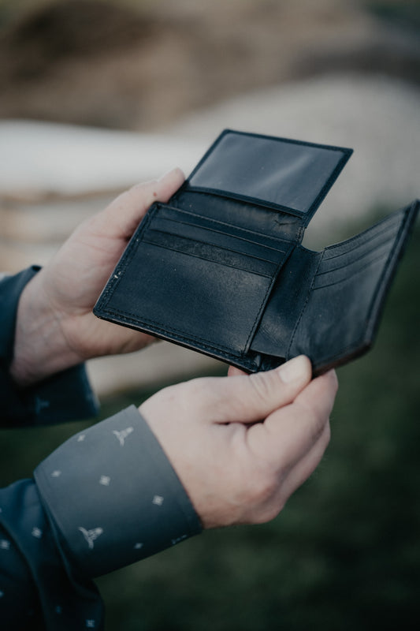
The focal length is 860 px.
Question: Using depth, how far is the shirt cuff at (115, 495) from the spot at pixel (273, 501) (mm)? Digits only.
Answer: 93

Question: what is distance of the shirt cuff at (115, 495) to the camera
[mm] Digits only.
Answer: 488

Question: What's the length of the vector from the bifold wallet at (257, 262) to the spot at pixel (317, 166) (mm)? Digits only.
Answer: 94

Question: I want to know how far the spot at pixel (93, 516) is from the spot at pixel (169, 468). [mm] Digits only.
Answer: 50

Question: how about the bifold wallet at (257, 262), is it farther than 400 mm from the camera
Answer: Yes

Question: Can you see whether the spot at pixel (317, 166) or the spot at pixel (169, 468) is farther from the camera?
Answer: spot at pixel (317, 166)

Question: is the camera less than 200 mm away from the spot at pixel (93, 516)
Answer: No

